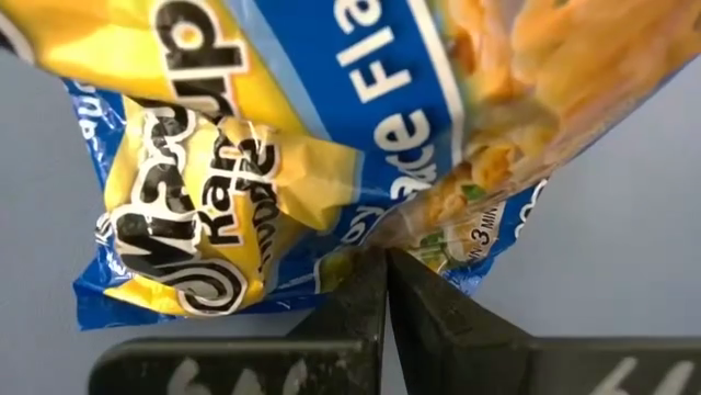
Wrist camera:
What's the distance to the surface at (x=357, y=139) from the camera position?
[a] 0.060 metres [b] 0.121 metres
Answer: [a] 0.060 metres
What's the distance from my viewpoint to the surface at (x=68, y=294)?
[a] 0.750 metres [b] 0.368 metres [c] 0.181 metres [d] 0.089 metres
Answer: [d] 0.089 metres
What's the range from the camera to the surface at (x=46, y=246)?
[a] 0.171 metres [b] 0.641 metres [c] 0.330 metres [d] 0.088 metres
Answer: [d] 0.088 metres
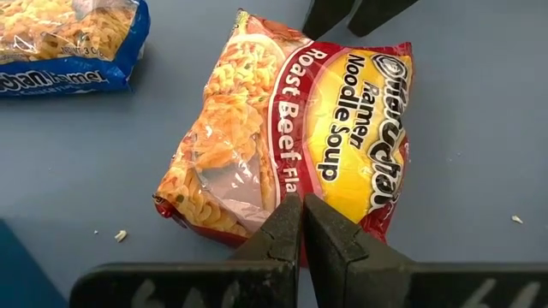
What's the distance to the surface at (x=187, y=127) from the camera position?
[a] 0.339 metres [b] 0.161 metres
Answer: [b] 0.161 metres
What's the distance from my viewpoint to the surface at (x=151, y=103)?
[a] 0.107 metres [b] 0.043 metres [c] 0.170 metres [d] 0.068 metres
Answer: [c] 0.170 metres
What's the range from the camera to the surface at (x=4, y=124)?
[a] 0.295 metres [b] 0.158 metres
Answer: [b] 0.158 metres
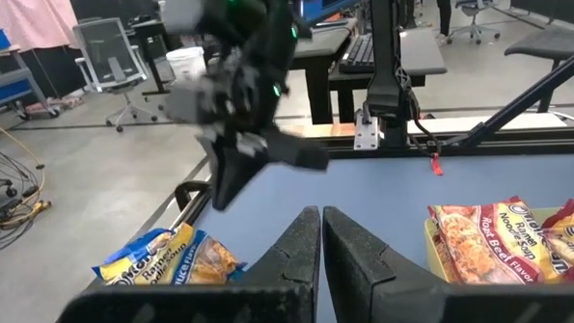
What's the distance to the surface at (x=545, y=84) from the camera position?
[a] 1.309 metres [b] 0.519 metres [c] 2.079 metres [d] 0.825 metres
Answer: [b] 0.519 metres
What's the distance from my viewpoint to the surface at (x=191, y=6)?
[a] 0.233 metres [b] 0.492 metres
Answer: [a] 0.233 metres
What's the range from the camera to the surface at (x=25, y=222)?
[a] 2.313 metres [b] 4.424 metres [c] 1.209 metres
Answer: [a] 2.313 metres
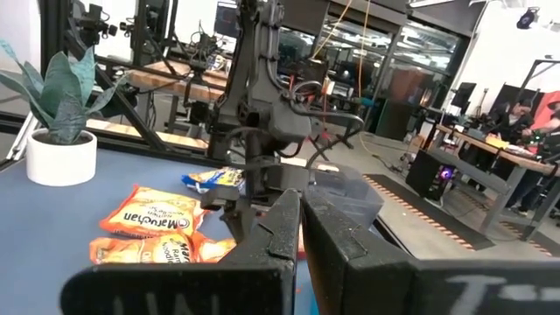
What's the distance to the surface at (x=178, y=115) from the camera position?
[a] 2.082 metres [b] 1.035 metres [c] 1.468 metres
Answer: [a] 2.082 metres
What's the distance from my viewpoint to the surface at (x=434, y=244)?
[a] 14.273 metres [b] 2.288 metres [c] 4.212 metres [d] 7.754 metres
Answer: [b] 2.288 metres
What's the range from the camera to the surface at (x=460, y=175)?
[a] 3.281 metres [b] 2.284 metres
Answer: [a] 3.281 metres
